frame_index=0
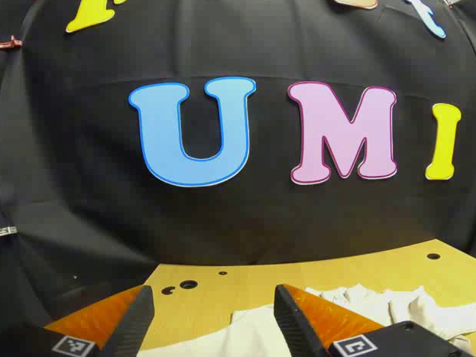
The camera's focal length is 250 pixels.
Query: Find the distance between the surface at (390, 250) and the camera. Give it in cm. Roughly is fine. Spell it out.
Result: seventy-four centimetres
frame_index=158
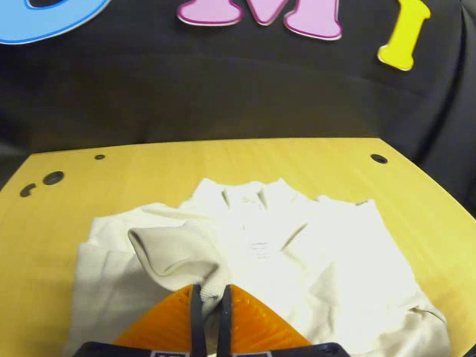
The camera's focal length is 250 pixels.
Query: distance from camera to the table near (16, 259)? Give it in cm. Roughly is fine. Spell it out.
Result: twenty-five centimetres
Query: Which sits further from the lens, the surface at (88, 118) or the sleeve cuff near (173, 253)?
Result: the surface at (88, 118)
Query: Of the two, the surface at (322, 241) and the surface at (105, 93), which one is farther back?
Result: the surface at (105, 93)
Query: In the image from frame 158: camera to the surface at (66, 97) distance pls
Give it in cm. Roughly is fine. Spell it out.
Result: forty-two centimetres
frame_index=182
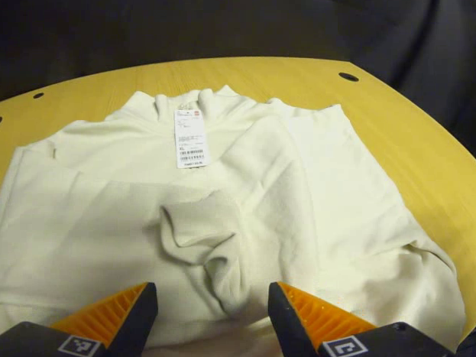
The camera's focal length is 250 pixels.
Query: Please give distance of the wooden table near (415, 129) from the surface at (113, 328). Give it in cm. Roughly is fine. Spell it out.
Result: fifty-six centimetres
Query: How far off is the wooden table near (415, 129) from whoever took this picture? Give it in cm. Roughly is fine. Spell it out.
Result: forty centimetres
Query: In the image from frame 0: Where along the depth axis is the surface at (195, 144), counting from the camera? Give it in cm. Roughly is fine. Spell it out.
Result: sixty-three centimetres
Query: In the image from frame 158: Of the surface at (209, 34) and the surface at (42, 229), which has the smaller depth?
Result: the surface at (42, 229)
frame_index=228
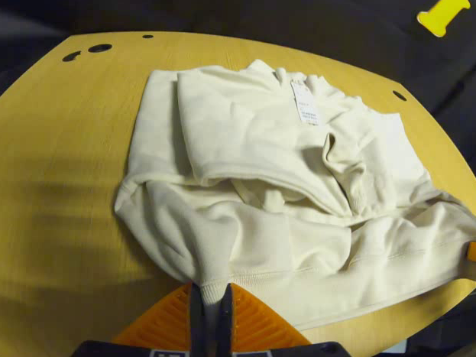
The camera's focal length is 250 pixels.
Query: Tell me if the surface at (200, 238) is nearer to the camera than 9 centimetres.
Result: no
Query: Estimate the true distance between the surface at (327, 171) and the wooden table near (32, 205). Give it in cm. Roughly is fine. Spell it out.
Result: thirty-two centimetres
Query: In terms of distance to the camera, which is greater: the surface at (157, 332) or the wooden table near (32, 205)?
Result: the wooden table near (32, 205)
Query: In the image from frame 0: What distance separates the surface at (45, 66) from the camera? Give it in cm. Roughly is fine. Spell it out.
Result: fifty-three centimetres
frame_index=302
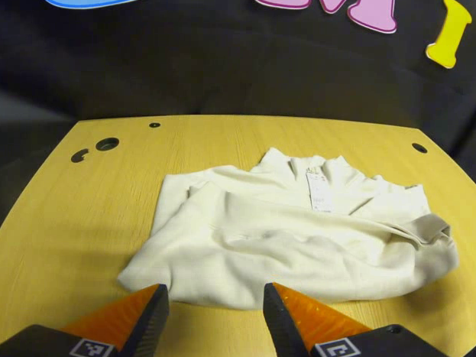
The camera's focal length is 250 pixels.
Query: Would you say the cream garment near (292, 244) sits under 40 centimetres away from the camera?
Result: yes
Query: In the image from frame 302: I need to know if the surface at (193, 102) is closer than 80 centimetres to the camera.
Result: yes
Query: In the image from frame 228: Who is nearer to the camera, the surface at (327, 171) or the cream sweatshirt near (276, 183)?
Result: the cream sweatshirt near (276, 183)
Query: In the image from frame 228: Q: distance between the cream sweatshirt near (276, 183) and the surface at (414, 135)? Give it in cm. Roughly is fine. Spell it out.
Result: forty-nine centimetres
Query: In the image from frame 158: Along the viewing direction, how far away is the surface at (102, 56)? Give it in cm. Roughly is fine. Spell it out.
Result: thirty-seven centimetres
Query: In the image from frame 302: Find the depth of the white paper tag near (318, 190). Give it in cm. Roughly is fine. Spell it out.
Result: thirty-eight centimetres
